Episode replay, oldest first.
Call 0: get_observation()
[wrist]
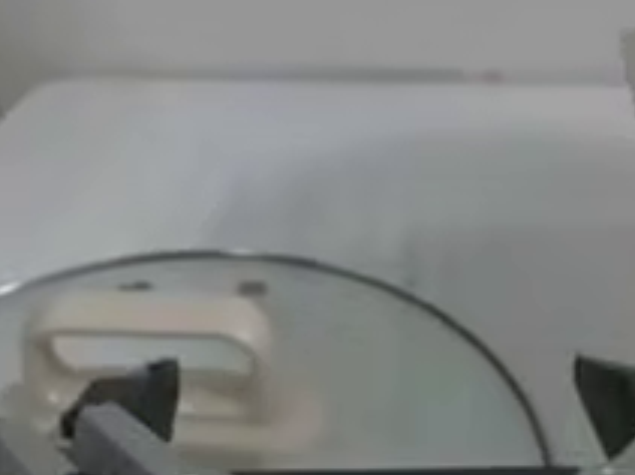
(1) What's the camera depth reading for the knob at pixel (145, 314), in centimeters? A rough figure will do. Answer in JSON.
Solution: {"value_cm": 36}
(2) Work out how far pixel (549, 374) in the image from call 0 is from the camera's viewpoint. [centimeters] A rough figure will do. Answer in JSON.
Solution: {"value_cm": 44}
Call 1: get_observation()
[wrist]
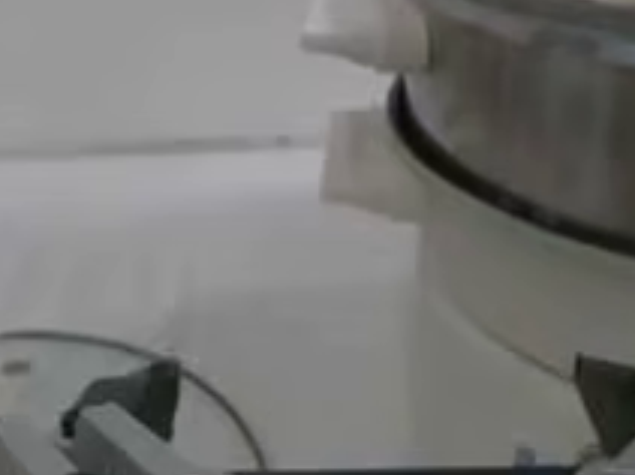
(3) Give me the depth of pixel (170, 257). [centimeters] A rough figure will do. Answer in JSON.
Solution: {"value_cm": 63}
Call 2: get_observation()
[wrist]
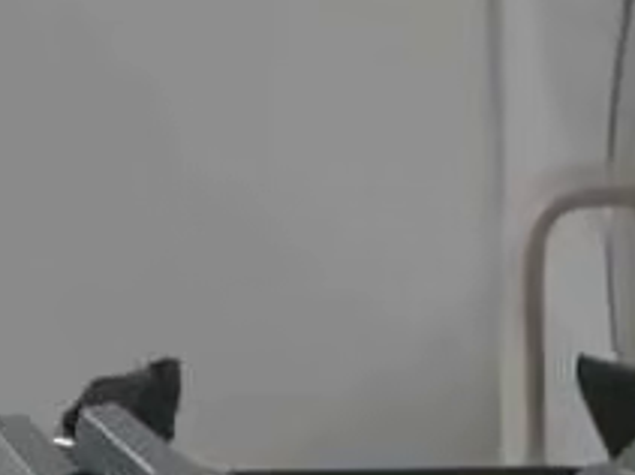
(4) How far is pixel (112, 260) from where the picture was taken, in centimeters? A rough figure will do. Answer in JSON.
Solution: {"value_cm": 66}
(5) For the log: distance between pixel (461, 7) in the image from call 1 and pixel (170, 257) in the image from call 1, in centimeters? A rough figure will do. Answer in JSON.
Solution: {"value_cm": 35}
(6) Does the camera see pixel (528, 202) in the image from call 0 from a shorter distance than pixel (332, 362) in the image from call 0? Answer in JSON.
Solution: {"value": false}
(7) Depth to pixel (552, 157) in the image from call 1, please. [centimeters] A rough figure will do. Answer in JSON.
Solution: {"value_cm": 30}
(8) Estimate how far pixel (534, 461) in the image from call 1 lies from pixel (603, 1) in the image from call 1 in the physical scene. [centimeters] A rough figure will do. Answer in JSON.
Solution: {"value_cm": 17}
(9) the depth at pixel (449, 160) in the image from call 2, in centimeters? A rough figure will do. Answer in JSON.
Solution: {"value_cm": 65}
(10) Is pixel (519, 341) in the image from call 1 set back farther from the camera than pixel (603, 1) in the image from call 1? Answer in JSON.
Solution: {"value": true}
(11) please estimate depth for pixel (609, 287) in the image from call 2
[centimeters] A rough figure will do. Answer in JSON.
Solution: {"value_cm": 43}
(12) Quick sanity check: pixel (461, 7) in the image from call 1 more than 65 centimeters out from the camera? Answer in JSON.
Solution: {"value": false}
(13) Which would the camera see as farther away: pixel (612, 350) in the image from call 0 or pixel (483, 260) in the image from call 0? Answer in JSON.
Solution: {"value": "pixel (483, 260) in the image from call 0"}
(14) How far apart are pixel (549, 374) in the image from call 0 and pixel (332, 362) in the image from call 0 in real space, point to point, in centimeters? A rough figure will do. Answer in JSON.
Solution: {"value_cm": 9}
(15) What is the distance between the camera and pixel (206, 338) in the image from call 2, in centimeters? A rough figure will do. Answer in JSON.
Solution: {"value_cm": 68}
